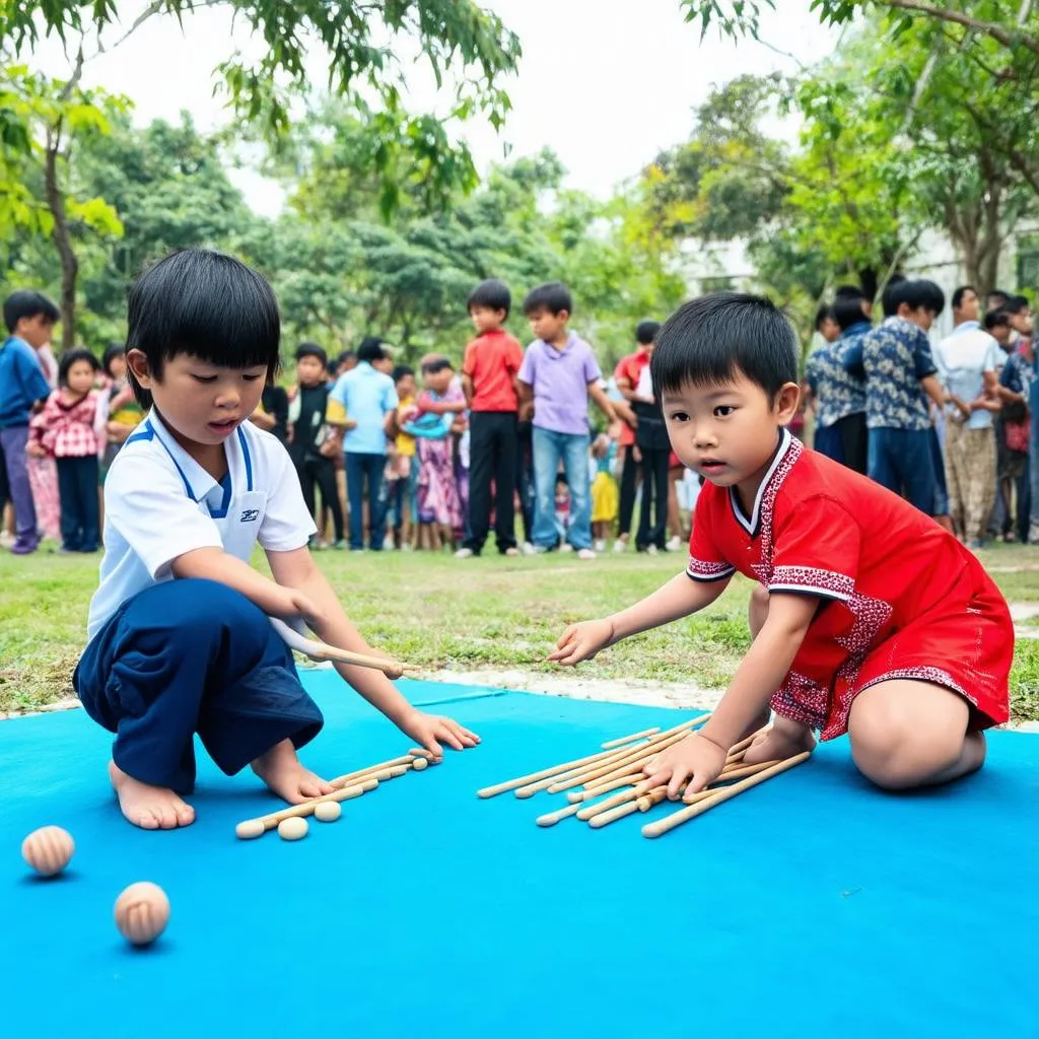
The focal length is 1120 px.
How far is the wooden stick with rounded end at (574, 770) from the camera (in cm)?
231.4
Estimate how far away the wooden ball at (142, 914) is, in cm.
150.9
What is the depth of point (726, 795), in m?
2.135
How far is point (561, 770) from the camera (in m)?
2.318
